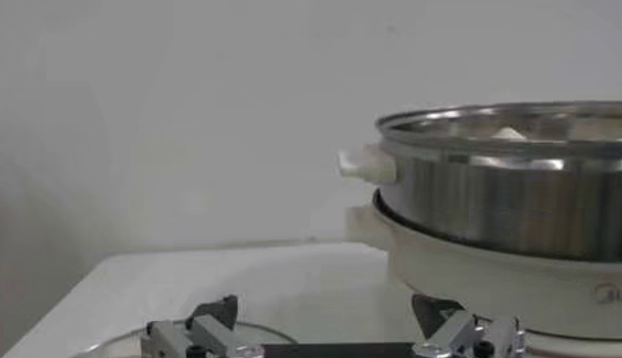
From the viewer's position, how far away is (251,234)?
2.299ft

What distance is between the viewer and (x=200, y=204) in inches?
27.01

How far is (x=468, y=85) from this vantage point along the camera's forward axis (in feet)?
2.143

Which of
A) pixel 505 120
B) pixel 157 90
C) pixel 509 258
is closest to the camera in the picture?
pixel 509 258

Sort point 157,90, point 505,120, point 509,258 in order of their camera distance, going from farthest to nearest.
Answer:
1. point 157,90
2. point 505,120
3. point 509,258

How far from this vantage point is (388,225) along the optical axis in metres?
0.353

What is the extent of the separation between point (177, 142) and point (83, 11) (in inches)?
8.63

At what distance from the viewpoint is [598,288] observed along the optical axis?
25.8 centimetres

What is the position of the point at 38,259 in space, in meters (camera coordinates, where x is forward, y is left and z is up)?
(0.700, 0.451, -0.133)

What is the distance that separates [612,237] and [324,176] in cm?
46.0

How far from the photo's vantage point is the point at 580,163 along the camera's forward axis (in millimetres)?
246

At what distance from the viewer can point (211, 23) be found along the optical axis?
0.622 meters

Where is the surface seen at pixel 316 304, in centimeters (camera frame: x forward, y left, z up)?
(51.5, -0.6, -15.1)

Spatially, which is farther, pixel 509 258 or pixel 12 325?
pixel 12 325

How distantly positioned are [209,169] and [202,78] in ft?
0.448

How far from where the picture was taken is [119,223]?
2.262 ft

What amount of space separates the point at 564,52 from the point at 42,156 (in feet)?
2.621

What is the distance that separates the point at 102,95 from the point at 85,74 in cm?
3.7

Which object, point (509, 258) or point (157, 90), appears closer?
point (509, 258)

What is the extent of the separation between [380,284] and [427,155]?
11.53 inches

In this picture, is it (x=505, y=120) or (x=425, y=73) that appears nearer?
(x=505, y=120)

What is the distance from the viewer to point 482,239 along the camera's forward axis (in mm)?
282

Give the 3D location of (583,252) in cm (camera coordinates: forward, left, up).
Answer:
(25.5, -16.1, -4.4)
